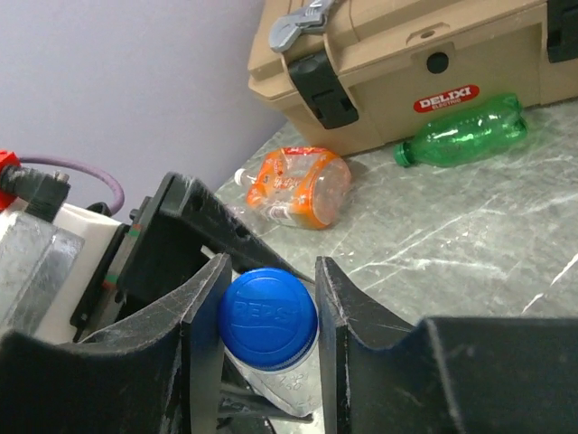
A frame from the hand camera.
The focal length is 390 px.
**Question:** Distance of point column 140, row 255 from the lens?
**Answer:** 18.2 cm

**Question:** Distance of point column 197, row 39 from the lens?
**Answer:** 60.1 cm

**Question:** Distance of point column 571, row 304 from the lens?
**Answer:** 37.3 cm

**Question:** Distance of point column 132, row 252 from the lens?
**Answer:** 18.0 cm

